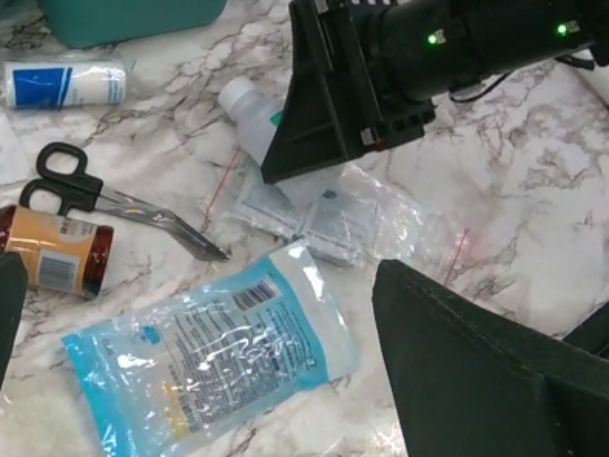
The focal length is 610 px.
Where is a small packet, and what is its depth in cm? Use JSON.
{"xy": [174, 372], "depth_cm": 35.9}
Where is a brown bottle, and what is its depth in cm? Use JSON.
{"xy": [65, 252], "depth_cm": 34.5}
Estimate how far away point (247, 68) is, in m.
0.502
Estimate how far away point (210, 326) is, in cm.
37.8
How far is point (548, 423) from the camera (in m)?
0.070
